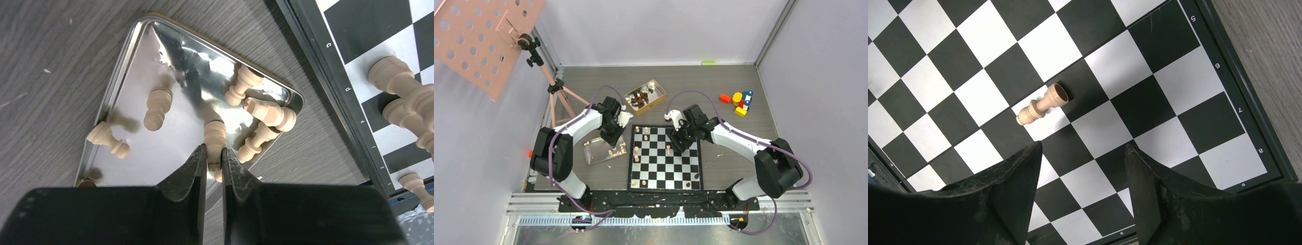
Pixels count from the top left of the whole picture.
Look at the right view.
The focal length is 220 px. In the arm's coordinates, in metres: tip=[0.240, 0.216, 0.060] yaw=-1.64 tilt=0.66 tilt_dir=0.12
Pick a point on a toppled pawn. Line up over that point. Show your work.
Toppled pawn: pixel (1041, 104)
Going straight down, the gripper lands at: (1087, 136)
Offset right in the image ~ -0.032 m
Offset up in the image ~ 0.027 m
Image right, in the arm's axes = (cos(yaw), sin(yaw)) = (cos(-1.64), sin(-1.64)) = (-0.069, -0.998)
Image up, in the arm's axes = (-sin(yaw), cos(yaw)) = (0.998, -0.069)
Move = offset right * image right + offset up * image up = -0.032 * (-0.069, -0.998) + 0.027 * (0.998, -0.069) = (0.029, 0.030) m
Goal = tip + move = (0.240, 0.216) + (0.029, 0.030) = (0.269, 0.246) m
Distance to move = sqrt(0.029**2 + 0.030**2) = 0.042 m
Lined up before moving (within 0.02 m)? 0.042 >= 0.02, so no
